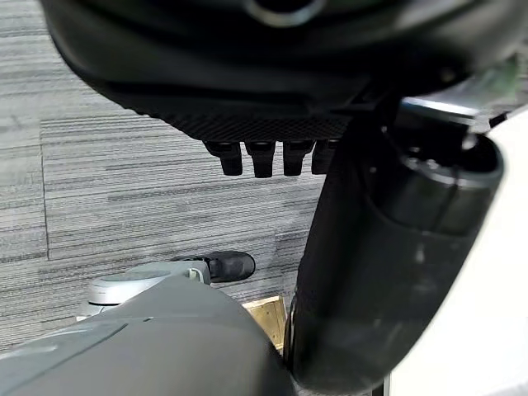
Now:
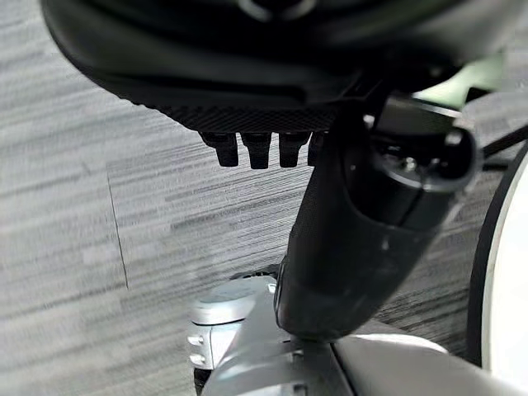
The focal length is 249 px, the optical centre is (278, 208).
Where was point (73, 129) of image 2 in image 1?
[9, 74]
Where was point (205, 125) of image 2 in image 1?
on the gripper
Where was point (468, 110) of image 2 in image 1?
hidden
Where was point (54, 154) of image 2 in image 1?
out of view
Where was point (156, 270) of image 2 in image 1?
[85, 243]
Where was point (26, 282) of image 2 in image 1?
out of view
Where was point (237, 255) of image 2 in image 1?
[179, 237]
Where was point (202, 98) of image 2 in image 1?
on the gripper
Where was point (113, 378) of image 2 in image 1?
hidden
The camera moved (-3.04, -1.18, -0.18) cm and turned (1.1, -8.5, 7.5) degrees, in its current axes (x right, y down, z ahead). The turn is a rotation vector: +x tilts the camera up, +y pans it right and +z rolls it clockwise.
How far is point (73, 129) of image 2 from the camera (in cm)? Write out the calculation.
In image 1: (9, 74)
Lens distortion: too large to triangulate
Depth ≈ 64.2 cm
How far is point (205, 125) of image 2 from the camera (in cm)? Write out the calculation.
In image 1: it moves with the camera, so can't triangulate
Depth ≈ 7.7 cm
